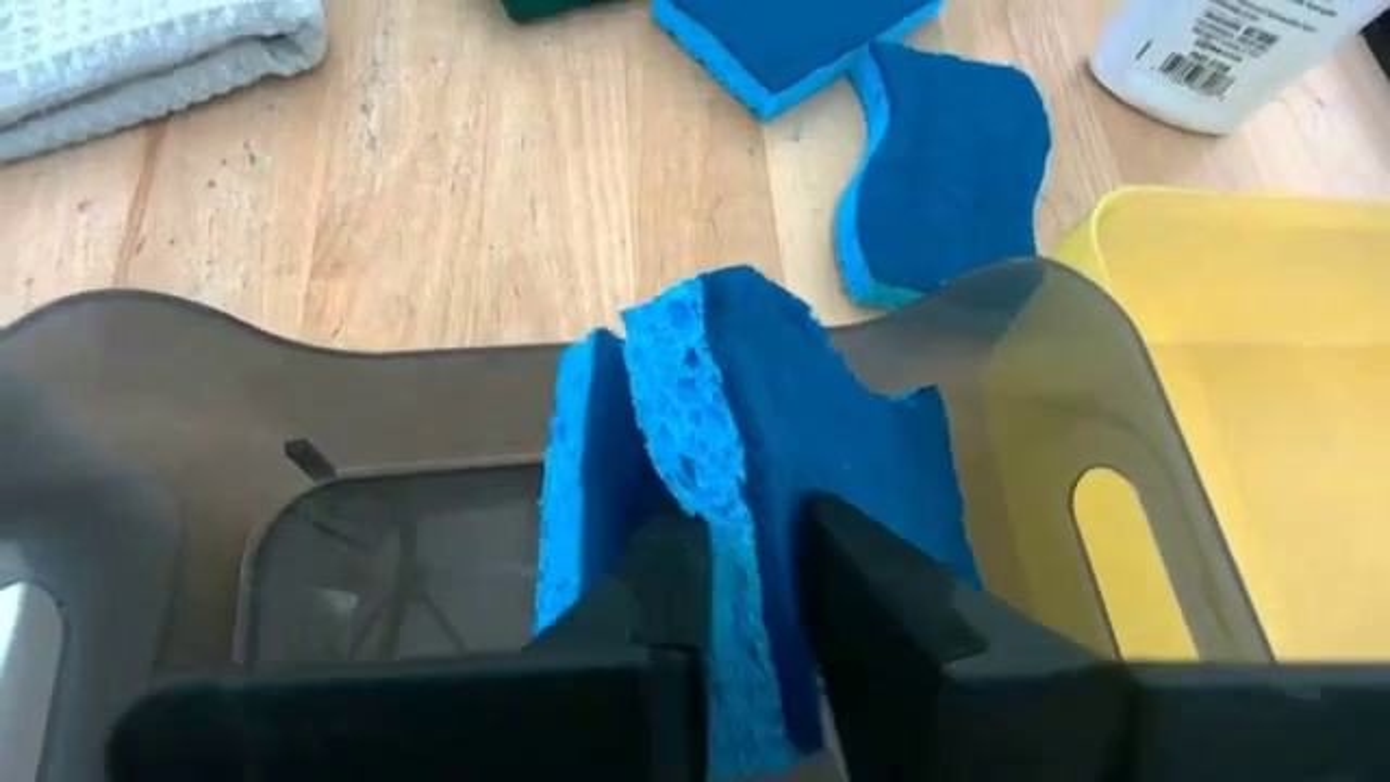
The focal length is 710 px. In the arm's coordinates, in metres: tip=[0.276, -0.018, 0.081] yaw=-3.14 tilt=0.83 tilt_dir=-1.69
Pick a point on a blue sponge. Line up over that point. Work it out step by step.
Blue sponge: pixel (761, 413)
Going straight down, the gripper lands at: (765, 517)
Offset right in the image ≈ -0.005 m
Offset up in the image ≈ 0.008 m
Image right, in the arm's axes = (cos(yaw), sin(yaw)) = (cos(-3.14), sin(-3.14)) = (-1.000, -0.002)
Image up, in the arm's axes = (-sin(yaw), cos(yaw)) = (0.002, -1.000)
Move = offset right × image right + offset up × image up = -0.005 × (-1.000, -0.002) + 0.008 × (0.002, -1.000) = (0.005, -0.008) m
New position = tip + move = (0.276, -0.018) + (0.005, -0.008) = (0.281, -0.026) m
Distance to move = √(0.005² + (-0.008)²) = 0.009 m
Already lined up (within 0.02 m)? 0.009 < 0.02, so yes
